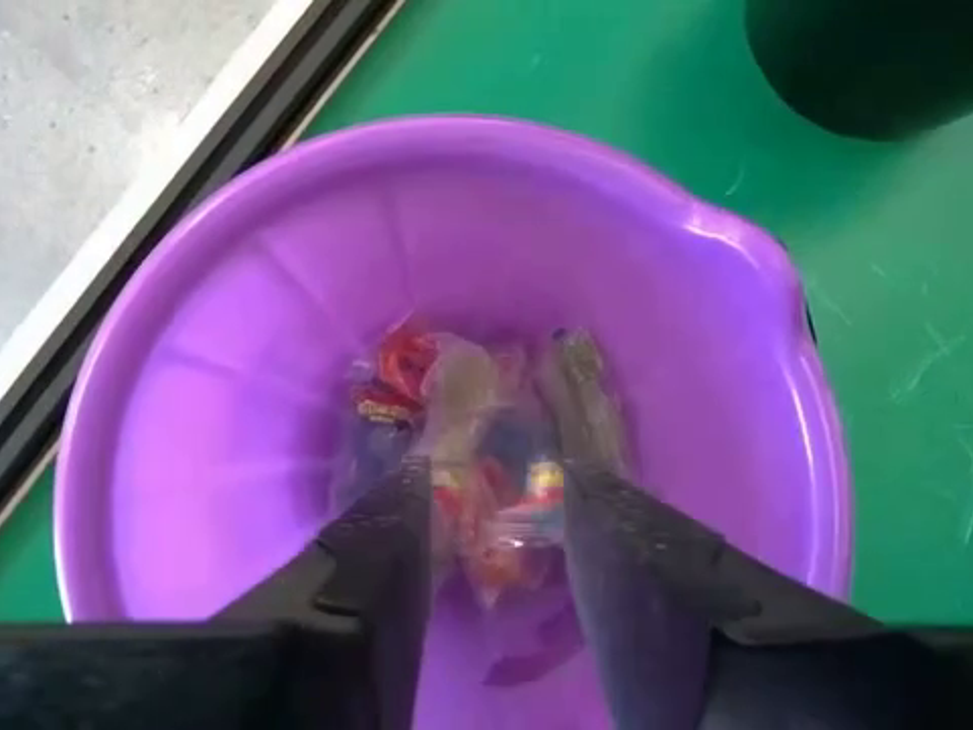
Q: Along the line the hand is pointing, how far ahead of the fingertips does the purple cup located at (481, 224) lie?
a: 6 inches
b: 3 inches
A: b
Q: For the TCP to reach the black cup located at (882, 67), what translation is needed in the TCP frame?
a: left by 6 inches / up by 3 inches / forward by 6 inches
b: right by 6 inches / down by 3 inches / forward by 6 inches
c: right by 6 inches / up by 3 inches / forward by 6 inches
d: left by 6 inches / down by 3 inches / forward by 6 inches
A: c
